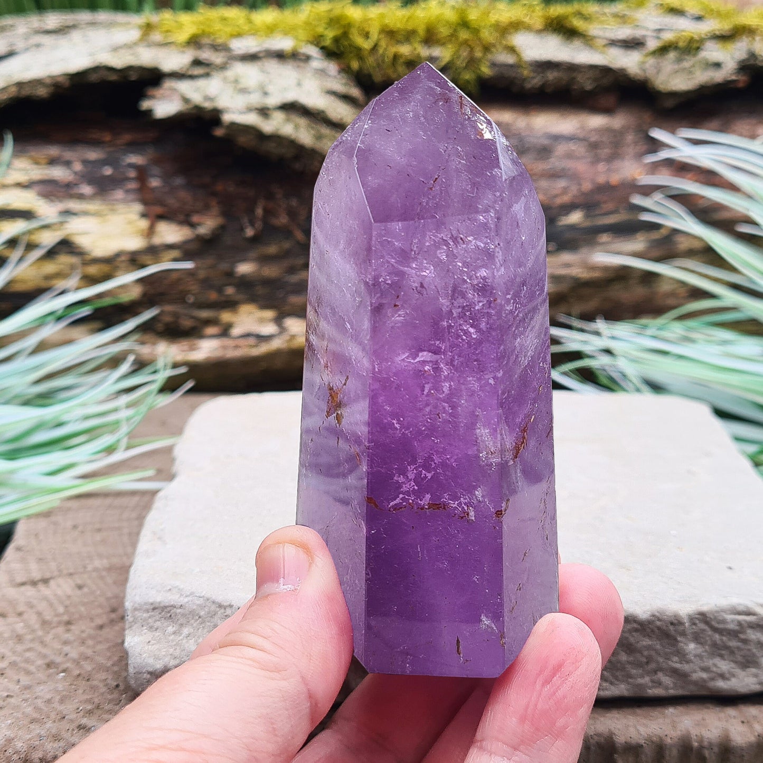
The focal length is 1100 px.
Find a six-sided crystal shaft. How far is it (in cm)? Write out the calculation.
Location: (430, 385)
Edges: (416, 68), (444, 673)
Size in pixels = sqrt((444 - 416)**2 + (673 - 68)**2) = 606 px
Physical size ~ 11.3 cm
Depth = focal length * physical size / size in pixels = 1100 * 11.3 / 606 = 20.5 cm
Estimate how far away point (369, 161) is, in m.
0.204
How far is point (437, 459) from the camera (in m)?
0.203
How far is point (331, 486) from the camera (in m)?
0.214
